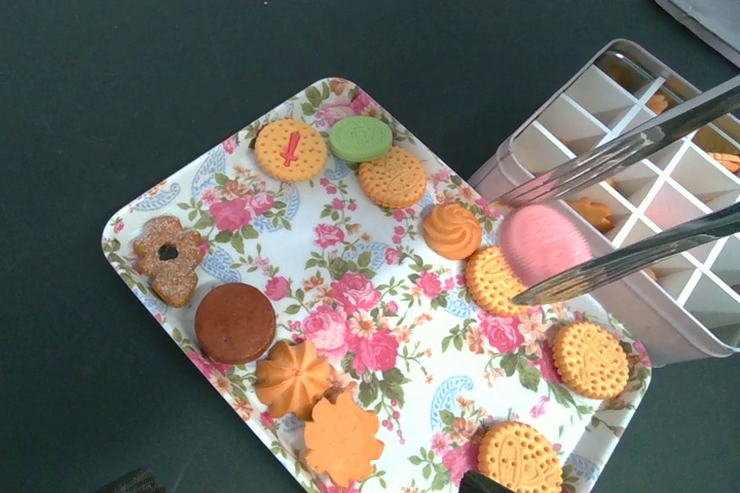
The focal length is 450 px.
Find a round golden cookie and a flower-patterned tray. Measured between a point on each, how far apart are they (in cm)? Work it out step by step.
Round golden cookie: pixel (590, 356), depth ≈ 27.8 cm
Flower-patterned tray: pixel (447, 367), depth ≈ 27.0 cm
Difference across the image ≈ 9.2 cm
Depth difference = 27.8 - 27.0 = 0.8 cm
Distance = √(difference across the image² + depth difference²) = √(9.2² + 0.8²) = 9.2 cm
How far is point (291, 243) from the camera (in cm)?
28.4
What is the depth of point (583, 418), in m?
0.273
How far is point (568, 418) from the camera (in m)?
0.271
